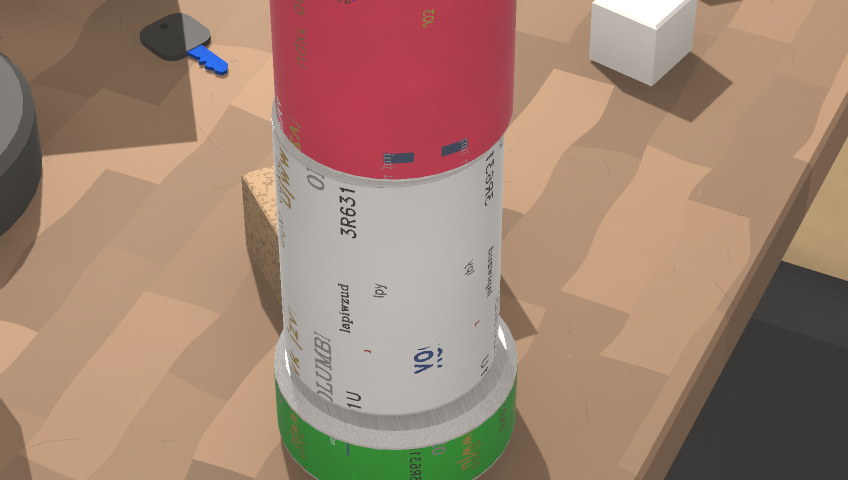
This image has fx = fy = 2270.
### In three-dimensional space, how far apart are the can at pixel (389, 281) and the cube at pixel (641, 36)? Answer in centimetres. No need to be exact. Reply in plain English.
Somewhere around 26 cm.

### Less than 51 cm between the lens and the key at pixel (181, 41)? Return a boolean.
False

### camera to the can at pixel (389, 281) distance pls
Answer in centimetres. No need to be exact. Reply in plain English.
72 cm or so.

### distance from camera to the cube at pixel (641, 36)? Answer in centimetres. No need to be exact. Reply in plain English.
94 cm.

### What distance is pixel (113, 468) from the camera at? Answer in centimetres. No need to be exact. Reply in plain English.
The camera is 80 cm from pixel (113, 468).

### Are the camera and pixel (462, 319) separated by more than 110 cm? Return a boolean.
False

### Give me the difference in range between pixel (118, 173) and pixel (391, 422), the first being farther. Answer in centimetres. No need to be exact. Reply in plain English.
Depth difference is 15 cm.

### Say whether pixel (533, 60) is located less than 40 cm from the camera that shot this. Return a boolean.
False

